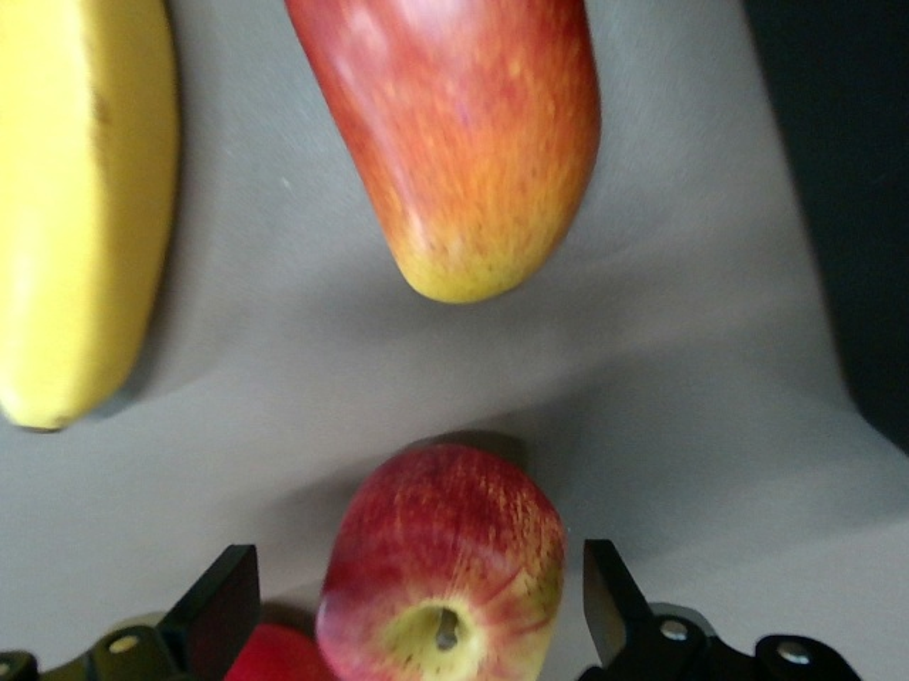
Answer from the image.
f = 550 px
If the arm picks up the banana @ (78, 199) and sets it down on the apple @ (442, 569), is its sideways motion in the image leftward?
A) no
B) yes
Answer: A
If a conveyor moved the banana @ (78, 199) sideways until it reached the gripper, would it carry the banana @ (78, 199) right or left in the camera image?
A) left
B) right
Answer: B
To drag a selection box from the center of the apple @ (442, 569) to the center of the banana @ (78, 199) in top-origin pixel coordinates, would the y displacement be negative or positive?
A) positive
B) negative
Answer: B
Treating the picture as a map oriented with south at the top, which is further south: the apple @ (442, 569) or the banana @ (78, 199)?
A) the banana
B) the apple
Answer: A
